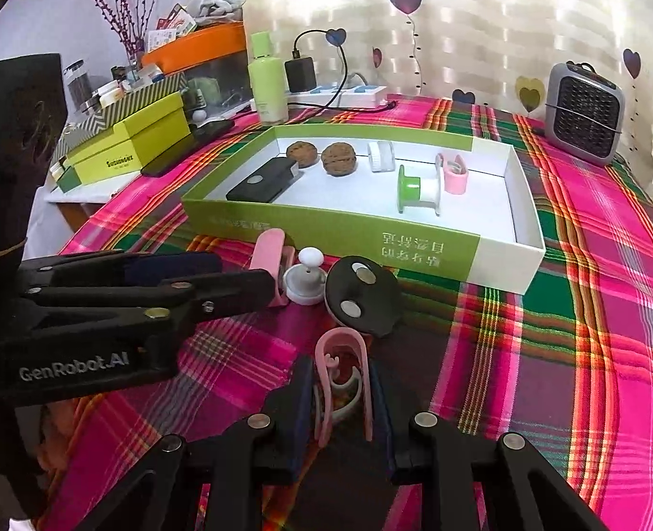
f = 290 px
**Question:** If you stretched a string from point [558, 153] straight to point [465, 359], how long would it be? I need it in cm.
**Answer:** 34.9

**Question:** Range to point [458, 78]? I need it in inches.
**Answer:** 16.7

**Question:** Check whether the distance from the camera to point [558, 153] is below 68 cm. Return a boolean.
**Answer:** True

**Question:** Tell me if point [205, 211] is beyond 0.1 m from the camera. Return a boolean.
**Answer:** True

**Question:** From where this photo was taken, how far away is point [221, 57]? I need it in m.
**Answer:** 0.480

